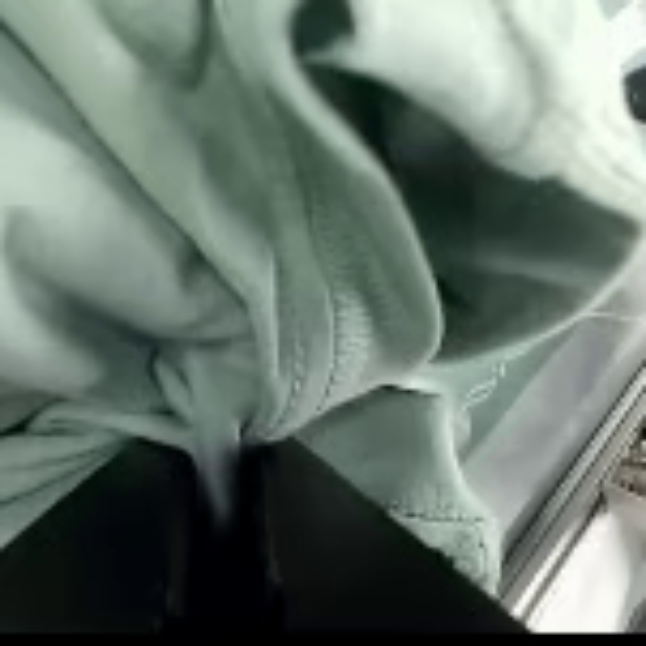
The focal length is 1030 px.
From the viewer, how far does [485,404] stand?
41.7 cm

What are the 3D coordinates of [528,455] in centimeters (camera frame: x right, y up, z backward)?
(8.6, -5.6, -44.6)

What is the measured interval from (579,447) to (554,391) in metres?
0.04

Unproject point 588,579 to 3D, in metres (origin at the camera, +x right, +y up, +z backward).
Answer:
(0.123, -0.120, -0.496)

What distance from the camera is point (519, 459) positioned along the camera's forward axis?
0.44m

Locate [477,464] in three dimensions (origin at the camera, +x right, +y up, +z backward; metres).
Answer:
(0.060, -0.056, -0.414)

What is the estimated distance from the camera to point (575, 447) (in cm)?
47.9

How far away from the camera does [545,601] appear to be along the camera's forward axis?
1.521ft

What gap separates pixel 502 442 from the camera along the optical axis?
43.0 cm

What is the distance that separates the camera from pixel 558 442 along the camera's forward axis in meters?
0.47

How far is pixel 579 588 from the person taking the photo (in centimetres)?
48.9

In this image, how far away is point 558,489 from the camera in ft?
1.53

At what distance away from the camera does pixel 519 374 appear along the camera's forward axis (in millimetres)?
436

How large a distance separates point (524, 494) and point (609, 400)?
0.284ft
